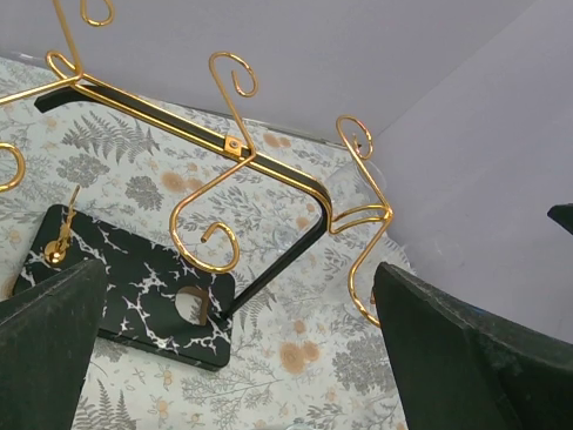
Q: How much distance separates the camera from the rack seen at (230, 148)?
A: I'd estimate 0.372 meters.
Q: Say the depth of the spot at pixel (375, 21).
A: About 0.832 meters from the camera.
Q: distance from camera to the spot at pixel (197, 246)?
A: 0.659 meters or so.
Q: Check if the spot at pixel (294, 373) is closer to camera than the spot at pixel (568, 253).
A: Yep
